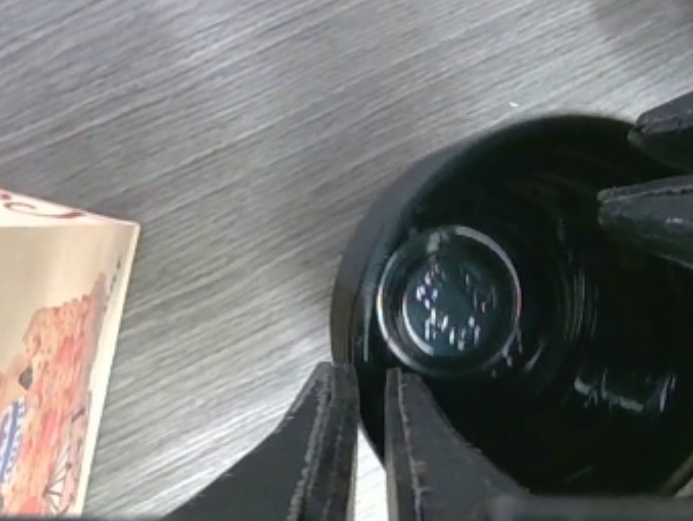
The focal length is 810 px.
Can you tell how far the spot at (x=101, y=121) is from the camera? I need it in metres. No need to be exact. Roughly 0.27 metres from the viewpoint.
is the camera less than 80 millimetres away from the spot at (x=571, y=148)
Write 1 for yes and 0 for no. 0
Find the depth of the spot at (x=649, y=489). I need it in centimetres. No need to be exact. Maybe 18 centimetres.
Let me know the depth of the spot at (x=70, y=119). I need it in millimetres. Approximately 266 millimetres.
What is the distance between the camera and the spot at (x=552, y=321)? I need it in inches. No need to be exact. Approximately 8 inches.
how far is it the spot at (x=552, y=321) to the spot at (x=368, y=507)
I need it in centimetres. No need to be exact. 11 centimetres or so.
